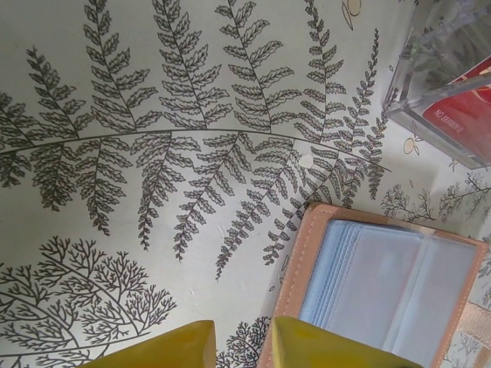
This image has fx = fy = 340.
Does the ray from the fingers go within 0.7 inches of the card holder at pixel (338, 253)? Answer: No.
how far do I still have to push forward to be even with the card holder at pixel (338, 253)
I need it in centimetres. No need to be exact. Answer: 4
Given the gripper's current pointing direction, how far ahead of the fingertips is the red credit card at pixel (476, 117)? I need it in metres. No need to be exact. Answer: 0.09
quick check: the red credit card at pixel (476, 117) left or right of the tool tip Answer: right
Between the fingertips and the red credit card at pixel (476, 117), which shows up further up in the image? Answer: The red credit card at pixel (476, 117).
